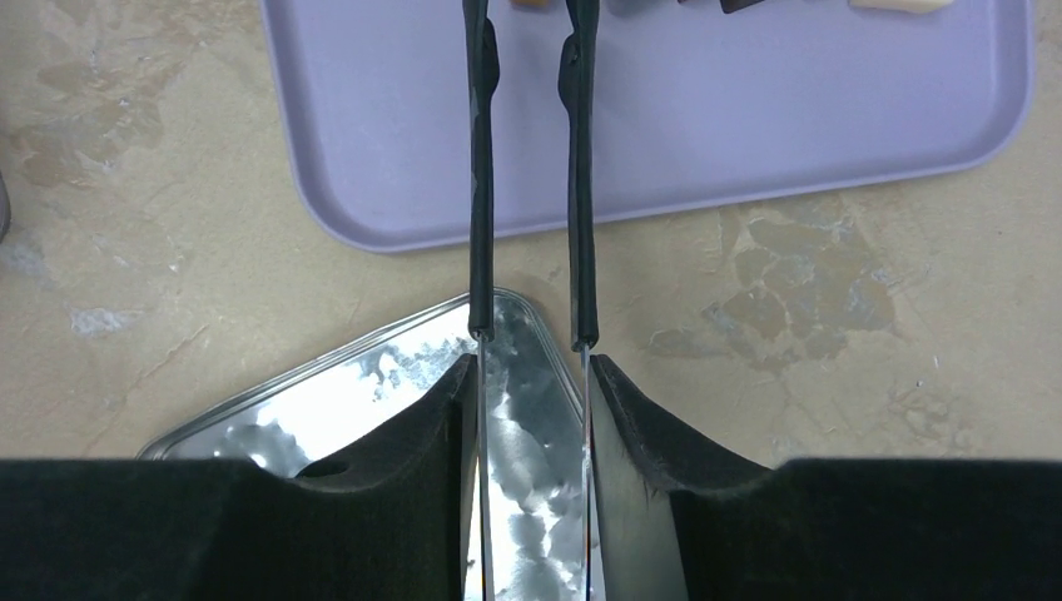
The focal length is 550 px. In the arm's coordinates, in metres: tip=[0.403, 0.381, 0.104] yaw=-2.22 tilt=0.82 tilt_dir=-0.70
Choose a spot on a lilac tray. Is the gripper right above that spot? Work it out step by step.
Lilac tray: pixel (790, 97)
Going straight down, the gripper lands at: (525, 330)
Offset right in the picture ≈ 0.114 m
Offset up in the picture ≈ 0.100 m
Picture right, in the arm's axes = (cos(yaw), sin(yaw)) = (cos(-2.22), sin(-2.22)) = (-0.605, -0.797)
Picture up, in the arm's axes = (-sin(yaw), cos(yaw)) = (0.797, -0.605)
Move = offset right × picture right + offset up × picture up = 0.114 × (-0.605, -0.797) + 0.100 × (0.797, -0.605) = (0.011, -0.151) m
Target = tip + move = (0.403, 0.381) + (0.011, -0.151) = (0.414, 0.230) m
Length of the move = √(0.011² + (-0.151)²) = 0.151 m
Lined up (within 0.02 m)? 0.151 ≥ 0.02, so no
